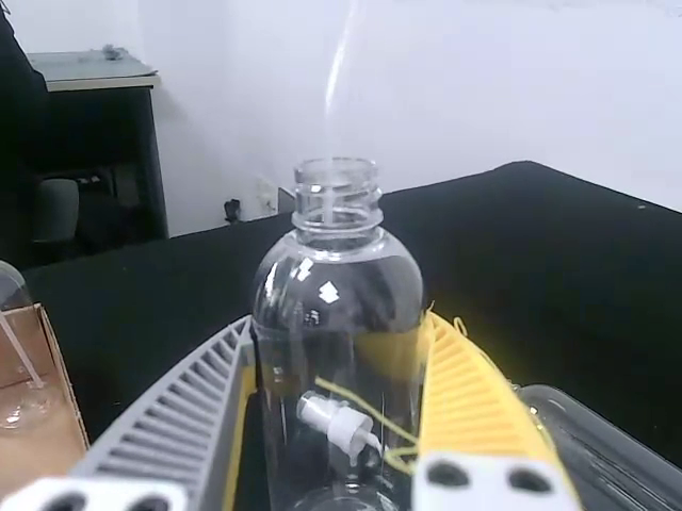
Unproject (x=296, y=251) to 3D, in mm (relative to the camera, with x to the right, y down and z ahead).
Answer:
(-7, 1, 110)

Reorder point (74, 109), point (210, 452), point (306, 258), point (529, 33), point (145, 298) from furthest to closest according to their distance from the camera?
point (74, 109)
point (529, 33)
point (145, 298)
point (306, 258)
point (210, 452)

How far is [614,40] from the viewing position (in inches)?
26.17

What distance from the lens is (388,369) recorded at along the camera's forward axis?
0.355 feet

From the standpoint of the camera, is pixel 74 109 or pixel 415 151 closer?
pixel 415 151

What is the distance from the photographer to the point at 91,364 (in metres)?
0.34

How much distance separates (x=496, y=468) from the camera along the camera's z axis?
0.08 m

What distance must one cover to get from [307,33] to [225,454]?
127.3cm

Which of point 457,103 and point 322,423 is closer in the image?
point 322,423

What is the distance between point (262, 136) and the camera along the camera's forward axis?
4.997ft

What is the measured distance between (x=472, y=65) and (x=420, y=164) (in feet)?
0.71

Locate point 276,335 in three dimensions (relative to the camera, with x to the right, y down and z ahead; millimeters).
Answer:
(-12, 20, 110)

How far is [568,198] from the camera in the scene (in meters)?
0.67

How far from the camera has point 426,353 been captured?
4.41 inches

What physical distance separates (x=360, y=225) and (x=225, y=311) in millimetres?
313

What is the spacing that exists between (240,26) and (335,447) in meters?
1.58

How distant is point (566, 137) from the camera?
749mm

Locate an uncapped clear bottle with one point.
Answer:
(336, 309)
